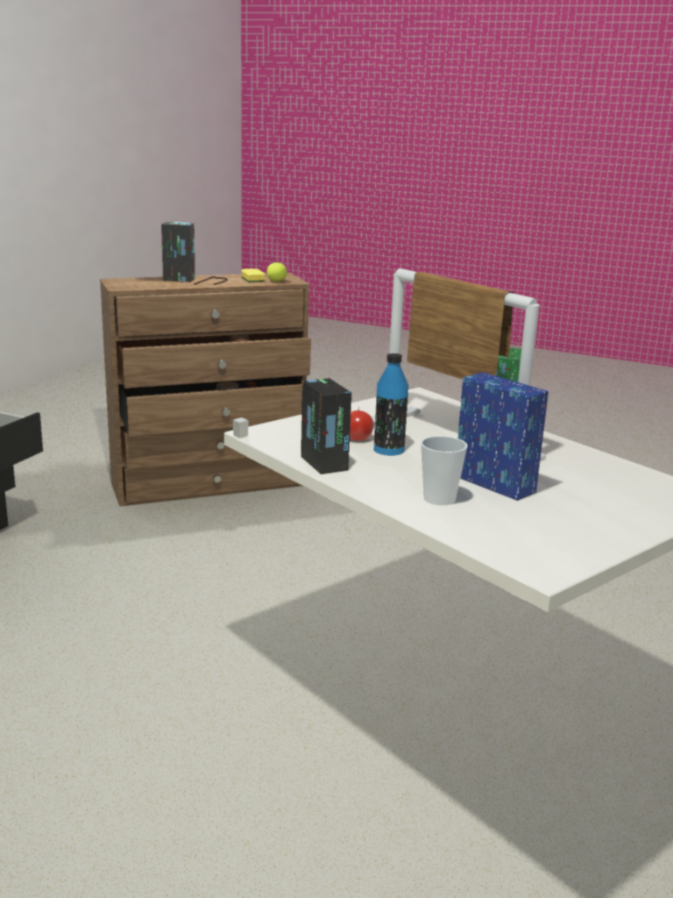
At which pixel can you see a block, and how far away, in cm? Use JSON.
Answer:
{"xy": [240, 427], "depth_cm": 197.9}

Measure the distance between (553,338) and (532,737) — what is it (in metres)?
3.527

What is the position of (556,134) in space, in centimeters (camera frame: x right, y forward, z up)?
(115.8, 495.0, 165.1)

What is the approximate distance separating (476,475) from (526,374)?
0.220m

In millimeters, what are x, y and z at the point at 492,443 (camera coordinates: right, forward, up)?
(289, 1741, 11)

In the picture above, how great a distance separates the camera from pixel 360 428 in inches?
77.31

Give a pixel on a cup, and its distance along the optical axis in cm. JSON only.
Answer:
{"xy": [442, 468], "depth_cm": 166.5}

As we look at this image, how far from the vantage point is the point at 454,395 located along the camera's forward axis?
14.600 ft

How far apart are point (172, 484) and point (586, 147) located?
3.046 metres

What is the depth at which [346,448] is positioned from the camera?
1.820 meters

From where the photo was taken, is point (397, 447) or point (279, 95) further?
point (279, 95)

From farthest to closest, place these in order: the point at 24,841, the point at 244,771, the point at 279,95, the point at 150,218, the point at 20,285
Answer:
the point at 279,95, the point at 150,218, the point at 20,285, the point at 244,771, the point at 24,841

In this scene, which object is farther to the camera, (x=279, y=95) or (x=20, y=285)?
(x=279, y=95)

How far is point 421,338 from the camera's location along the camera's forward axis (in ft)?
6.531

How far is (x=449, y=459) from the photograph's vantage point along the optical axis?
165.6 centimetres

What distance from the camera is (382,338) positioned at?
544.6 centimetres

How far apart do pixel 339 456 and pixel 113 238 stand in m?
3.343

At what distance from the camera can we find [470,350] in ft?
6.226

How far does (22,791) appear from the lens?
188.2cm
